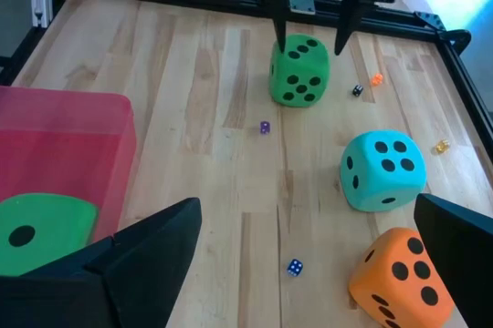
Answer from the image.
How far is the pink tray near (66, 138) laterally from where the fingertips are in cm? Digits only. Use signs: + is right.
-28.8
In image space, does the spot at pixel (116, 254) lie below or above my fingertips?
below
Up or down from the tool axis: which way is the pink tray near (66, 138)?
down
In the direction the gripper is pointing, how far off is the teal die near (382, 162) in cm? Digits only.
22.6
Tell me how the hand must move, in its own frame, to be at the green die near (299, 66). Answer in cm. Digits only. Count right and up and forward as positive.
[0.6, 3.5, 33.3]
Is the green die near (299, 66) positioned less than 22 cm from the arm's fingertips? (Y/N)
N
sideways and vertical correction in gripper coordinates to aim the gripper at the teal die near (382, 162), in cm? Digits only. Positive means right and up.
[9.9, -6.5]
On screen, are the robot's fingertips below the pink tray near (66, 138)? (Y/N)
Y
